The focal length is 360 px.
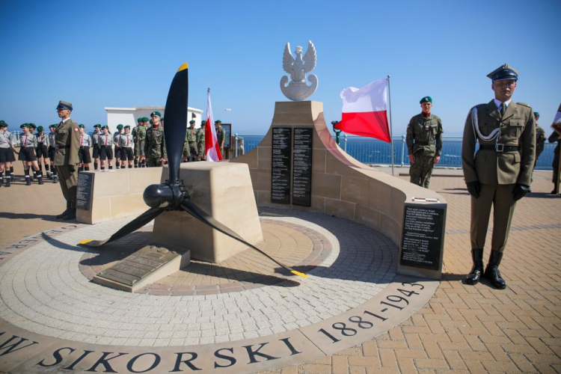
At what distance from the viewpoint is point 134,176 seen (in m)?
7.29

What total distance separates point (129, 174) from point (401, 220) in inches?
208

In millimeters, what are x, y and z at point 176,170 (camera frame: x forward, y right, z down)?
(4617, -1352, -208)

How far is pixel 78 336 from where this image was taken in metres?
3.06

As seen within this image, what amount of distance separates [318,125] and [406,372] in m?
5.79

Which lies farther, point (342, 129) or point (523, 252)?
point (342, 129)

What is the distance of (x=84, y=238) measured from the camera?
5.77 meters

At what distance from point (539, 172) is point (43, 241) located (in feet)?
57.9

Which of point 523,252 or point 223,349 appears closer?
point 223,349

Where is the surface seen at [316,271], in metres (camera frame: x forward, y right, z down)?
(4.50, 0.46, 1.07)

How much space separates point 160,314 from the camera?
3.43 meters

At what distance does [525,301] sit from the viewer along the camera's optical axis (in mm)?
3746

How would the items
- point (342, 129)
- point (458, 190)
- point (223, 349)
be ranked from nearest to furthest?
point (223, 349)
point (342, 129)
point (458, 190)

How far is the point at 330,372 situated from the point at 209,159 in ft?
24.2

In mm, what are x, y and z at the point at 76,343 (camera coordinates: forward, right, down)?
(2945, -1685, 1296)

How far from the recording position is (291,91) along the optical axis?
7953 mm

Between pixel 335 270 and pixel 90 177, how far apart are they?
15.9 feet

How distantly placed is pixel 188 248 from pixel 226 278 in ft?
3.05

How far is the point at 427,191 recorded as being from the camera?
16.5 ft

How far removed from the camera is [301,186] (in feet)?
26.2

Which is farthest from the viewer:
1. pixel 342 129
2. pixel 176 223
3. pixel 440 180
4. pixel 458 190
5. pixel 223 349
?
pixel 440 180

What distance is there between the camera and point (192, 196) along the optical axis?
486 centimetres

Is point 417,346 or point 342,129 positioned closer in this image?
point 417,346
